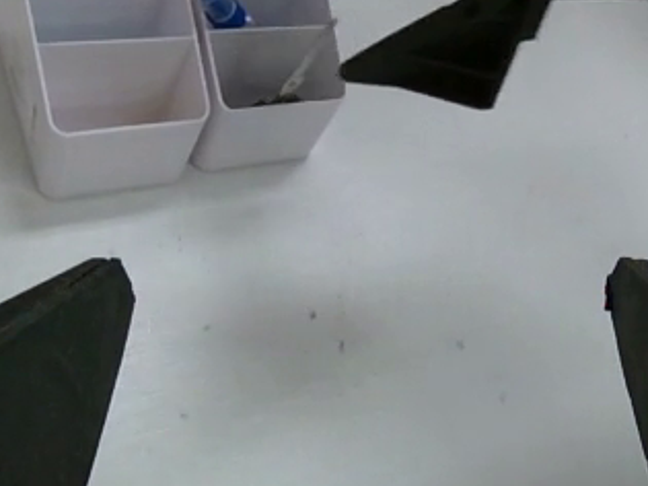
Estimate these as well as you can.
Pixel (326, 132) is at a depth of 617 millimeters.
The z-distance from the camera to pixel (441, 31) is 370 millimeters.
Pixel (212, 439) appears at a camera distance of 473 millimeters.
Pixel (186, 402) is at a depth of 478 millimeters.
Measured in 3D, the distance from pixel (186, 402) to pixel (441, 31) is 256 millimeters.
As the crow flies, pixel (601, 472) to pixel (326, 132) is 316 millimeters.
